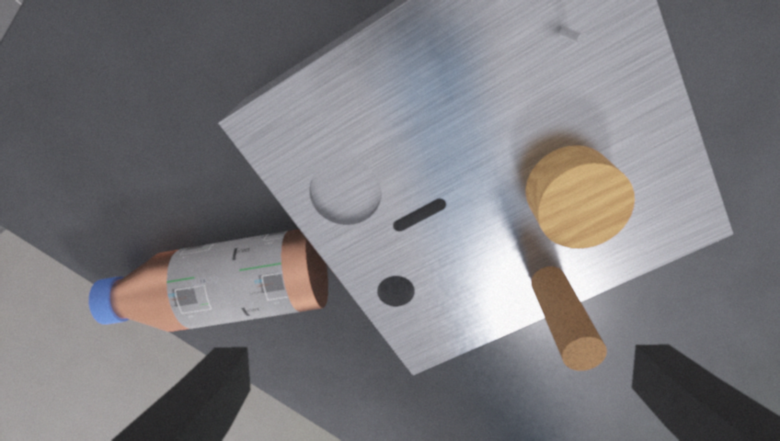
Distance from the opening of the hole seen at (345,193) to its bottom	0.5 cm
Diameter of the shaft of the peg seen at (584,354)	2.1 cm
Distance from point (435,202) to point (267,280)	10.9 cm
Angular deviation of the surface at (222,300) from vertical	84 degrees
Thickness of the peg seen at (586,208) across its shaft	4.6 cm
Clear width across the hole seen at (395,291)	2.2 cm
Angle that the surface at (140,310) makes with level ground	25 degrees
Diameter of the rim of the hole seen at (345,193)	3.9 cm
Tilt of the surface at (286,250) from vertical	28 degrees
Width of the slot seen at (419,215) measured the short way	0.8 cm
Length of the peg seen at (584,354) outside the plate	6.1 cm
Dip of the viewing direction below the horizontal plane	63 degrees
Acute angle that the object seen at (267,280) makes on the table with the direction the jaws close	10 degrees
